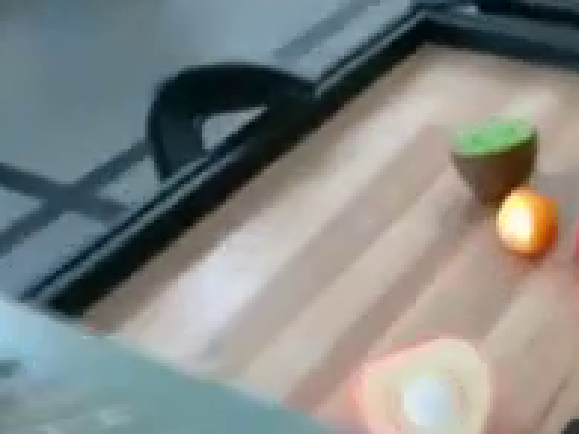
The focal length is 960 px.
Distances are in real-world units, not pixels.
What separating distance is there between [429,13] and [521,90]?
107 millimetres

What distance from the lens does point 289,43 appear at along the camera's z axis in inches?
114.66

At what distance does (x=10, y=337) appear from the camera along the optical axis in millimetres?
240

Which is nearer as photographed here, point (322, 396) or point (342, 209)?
point (322, 396)

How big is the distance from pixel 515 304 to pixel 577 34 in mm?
280

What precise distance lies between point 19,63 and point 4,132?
1.340 feet

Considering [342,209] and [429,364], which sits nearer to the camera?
[429,364]

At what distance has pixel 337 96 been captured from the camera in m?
0.628

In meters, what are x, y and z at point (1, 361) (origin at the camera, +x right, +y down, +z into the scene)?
(-0.063, 0.033, 0.234)

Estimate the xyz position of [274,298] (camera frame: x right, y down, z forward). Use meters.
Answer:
(-0.005, 0.040, 0.482)

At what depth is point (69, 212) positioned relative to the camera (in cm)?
231.6

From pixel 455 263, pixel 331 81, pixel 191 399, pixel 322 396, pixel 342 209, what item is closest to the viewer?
pixel 191 399

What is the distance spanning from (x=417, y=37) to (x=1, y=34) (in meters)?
2.707

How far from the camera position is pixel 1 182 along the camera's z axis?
2.466 meters

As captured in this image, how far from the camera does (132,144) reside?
8.290 feet

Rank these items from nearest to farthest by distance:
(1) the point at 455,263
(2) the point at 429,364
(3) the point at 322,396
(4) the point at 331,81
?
(2) the point at 429,364 → (3) the point at 322,396 → (1) the point at 455,263 → (4) the point at 331,81

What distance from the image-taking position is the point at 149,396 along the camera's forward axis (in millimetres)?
214

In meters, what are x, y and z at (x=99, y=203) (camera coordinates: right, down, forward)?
(-0.403, -0.024, 2.299)

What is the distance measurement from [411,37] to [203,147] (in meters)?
0.176

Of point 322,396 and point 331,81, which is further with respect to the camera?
point 331,81

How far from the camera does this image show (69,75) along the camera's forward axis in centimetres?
290.7

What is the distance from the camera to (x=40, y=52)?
3.067 meters

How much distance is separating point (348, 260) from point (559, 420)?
0.154m
